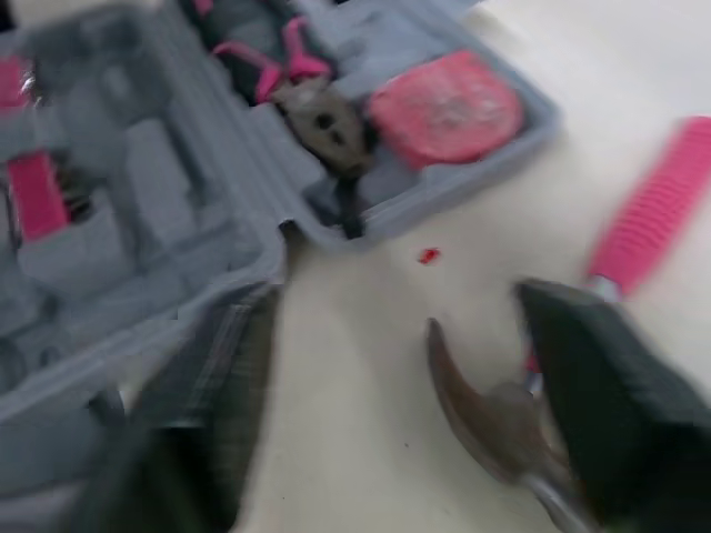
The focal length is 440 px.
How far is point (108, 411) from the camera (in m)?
0.145
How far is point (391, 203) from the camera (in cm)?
16.2
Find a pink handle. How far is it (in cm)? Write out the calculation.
Pixel: (652, 217)
Endpoints: (638, 189), (685, 221)
Apparent size = sqrt((685 - 638)^2 + (221 - 189)^2) = 57 px
Physical size: about 2.1 cm
Depth = focal length * physical size / apparent size = 440 * 2.1 / 57 = 16.2 cm
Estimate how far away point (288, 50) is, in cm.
21.1
